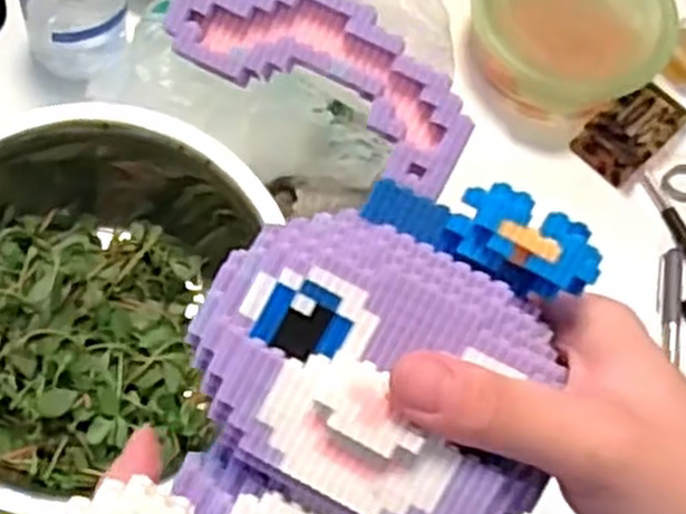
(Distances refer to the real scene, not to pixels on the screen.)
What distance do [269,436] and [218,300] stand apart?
0.05m

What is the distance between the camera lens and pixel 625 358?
28.3cm

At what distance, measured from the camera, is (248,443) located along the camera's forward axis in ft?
0.86

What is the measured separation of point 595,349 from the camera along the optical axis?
288mm

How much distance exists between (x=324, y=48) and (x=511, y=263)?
0.307 ft

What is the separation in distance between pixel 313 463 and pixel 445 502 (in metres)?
0.04

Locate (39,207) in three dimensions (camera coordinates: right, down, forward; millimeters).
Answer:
(-216, -35, 603)

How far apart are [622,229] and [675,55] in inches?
5.69

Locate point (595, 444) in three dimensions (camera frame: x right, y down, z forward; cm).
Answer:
(6.6, 5.1, 25.3)

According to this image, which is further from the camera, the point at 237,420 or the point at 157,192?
the point at 157,192

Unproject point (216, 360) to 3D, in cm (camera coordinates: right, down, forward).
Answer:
(-3.9, 3.2, 26.6)

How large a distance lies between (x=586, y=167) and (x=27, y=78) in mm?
434

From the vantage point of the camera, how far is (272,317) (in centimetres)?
26.6

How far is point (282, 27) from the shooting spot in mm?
302

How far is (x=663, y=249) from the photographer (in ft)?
2.29

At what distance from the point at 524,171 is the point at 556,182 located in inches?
0.96

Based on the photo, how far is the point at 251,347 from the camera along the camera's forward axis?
26.2 centimetres

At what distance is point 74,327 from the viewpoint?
1.797 ft

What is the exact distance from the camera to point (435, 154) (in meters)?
0.30
